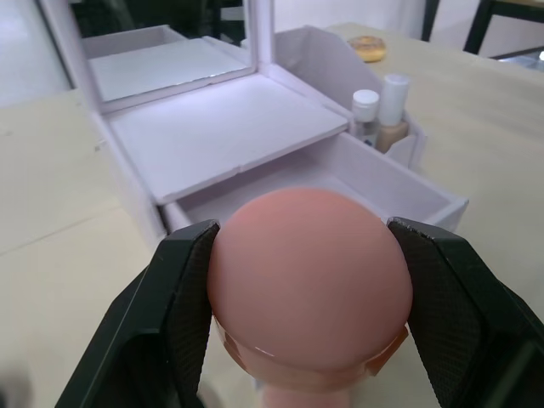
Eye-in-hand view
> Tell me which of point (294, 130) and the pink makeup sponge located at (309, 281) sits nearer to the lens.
pink makeup sponge located at (309, 281)
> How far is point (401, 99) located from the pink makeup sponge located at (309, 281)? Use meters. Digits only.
0.287
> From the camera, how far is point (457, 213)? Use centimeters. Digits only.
19.5
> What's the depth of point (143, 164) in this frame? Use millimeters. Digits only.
216
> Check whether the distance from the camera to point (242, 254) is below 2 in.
No
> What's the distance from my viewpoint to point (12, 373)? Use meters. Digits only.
0.226
